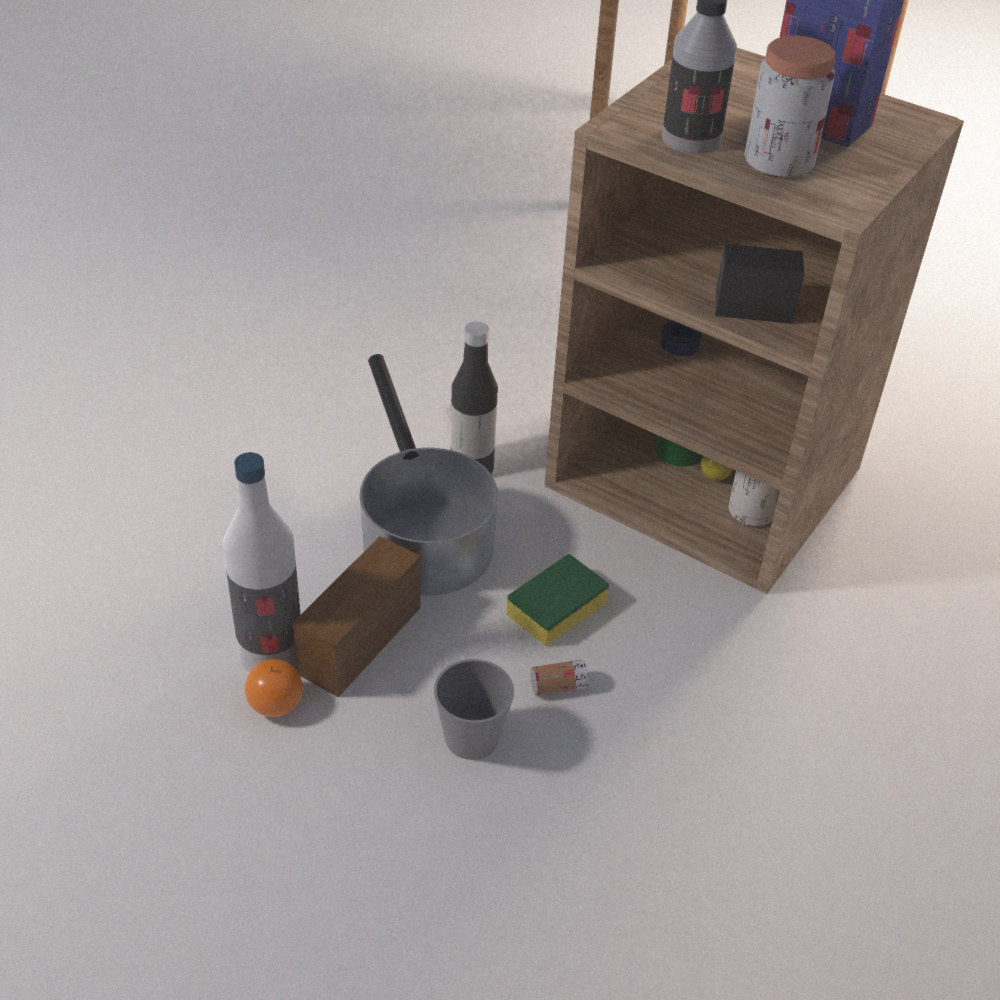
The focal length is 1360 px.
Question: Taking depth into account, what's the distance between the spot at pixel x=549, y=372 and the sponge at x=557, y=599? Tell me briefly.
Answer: My estimate is 0.5 meters.

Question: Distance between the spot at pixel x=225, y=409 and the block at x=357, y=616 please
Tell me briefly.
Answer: roughly 0.5 meters

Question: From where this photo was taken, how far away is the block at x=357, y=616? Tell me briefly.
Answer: About 1.5 meters from the camera.

